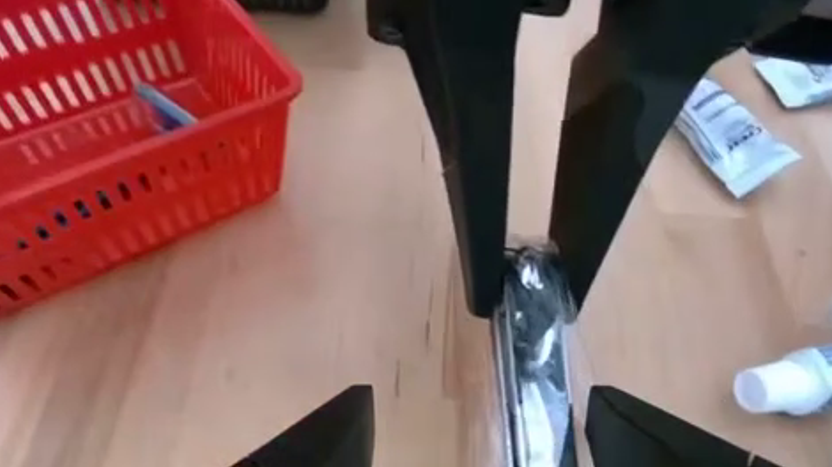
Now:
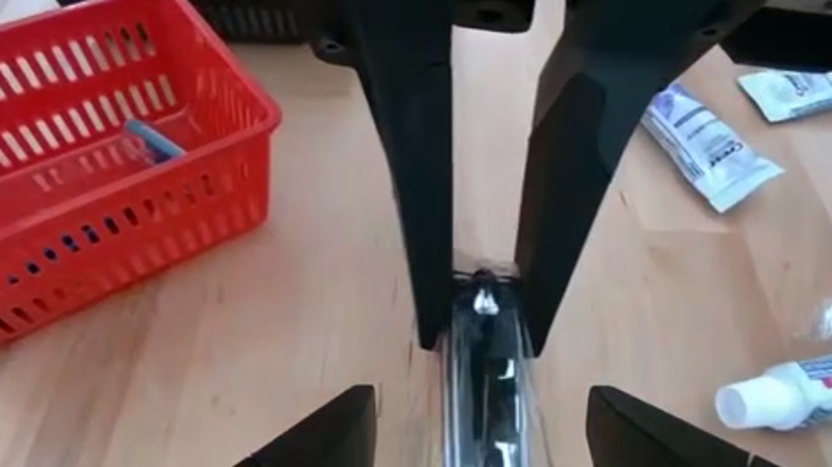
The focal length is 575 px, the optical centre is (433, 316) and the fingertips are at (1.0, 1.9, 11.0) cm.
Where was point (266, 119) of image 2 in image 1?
[285, 88]
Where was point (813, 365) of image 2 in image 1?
[831, 351]
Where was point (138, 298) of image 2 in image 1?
[148, 268]
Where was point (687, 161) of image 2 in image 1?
[705, 145]
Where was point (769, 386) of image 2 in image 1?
[789, 370]
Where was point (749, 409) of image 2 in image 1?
[769, 393]
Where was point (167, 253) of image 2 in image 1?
[179, 223]
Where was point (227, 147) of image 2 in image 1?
[244, 115]
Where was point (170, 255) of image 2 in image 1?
[182, 225]
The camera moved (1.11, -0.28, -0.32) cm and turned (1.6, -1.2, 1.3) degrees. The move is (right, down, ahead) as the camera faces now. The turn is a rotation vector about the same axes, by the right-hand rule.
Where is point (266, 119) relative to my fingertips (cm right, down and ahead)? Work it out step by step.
In image 1: (285, 88)
Lens distortion: small
With the camera's turn undone = (285, 88) rotated by (-1.6, 1.2, -1.3) degrees = (294, 111)
Shift in x = 294 − 266 = 28 px
Pixels from centre = 294 − 433 = -139 px
Depth = (focal length × move right − pixels from centre × move ahead) ÷ shift = (575 × 1.11 − (-139) × (-0.32)) ÷ 28 = (638.25 − 44.48) ÷ 28 = 593.77 ÷ 28 = 21.2 cm
Right of the camera = (x − centre x) × depth ÷ focal length = (266 − 433) × 21.2 ÷ 575 = -6.2 cm
Down from the camera = (y − centre y) × depth ÷ focal length = (119 − 316) × 21.2 ÷ 575 = -7.3 cm
From the fingertips = (right, down, depth) − fingertips = (-6.2, -7.3, 21.2) − (1.0, 1.9, 11.0) = (-7.2, -9.2, 10.2) cm
Between the fingers? no
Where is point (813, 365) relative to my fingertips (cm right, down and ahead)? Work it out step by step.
In image 1: (831, 351)
Lens distortion: small
With the camera's turn undone = (831, 351) rotated by (-1.6, 1.2, -1.3) degrees = (851, 358)
Shift in x = 851 − 813 = 38 px
Pixels from centre = 851 − 433 = 418 px
Depth = (focal length × move right − pixels from centre × move ahead) ÷ shift = (575 × 1.11 − 418 × (-0.32)) ÷ 38 = (638.25 − (-133.76)) ÷ 38 = 772.01 ÷ 38 = 20.3 cm
Right of the camera ≈ 13.6 cm
Down from the camera ≈ 1.7 cm
From the fingertips = (right, down, depth) − fingertips = (13.6, 1.7, 20.3) − (1.0, 1.9, 11.0) = (12.6, -0.2, 9.3) cm
Between the fingers? no
